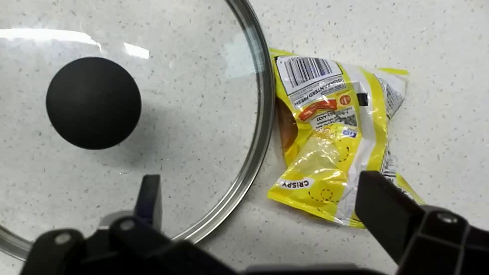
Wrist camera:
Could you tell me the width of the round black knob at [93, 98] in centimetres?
5.8 centimetres
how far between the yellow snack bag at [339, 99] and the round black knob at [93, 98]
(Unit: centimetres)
18.0 centimetres
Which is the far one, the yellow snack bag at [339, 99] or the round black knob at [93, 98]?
the yellow snack bag
